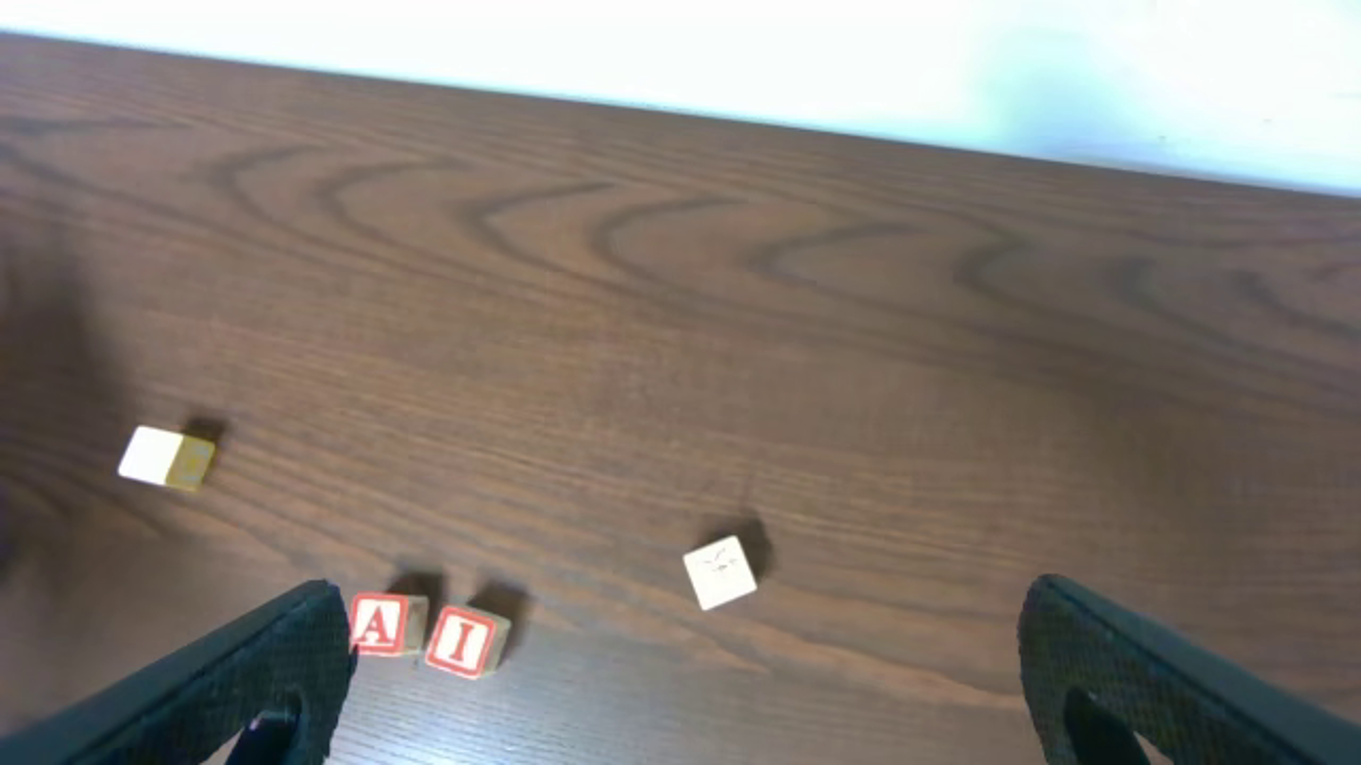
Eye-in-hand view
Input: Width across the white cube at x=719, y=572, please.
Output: 3.0 cm.
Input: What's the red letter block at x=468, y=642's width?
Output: 3.6 cm.
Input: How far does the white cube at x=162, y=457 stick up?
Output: 3.1 cm.
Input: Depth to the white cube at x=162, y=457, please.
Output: 40.4 cm.
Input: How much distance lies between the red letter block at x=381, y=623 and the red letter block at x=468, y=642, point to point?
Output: 5.0 cm.
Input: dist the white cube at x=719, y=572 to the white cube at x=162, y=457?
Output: 33.4 cm.
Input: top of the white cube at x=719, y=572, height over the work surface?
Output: 3.0 cm.
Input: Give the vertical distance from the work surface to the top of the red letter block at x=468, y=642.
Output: 3.0 cm.
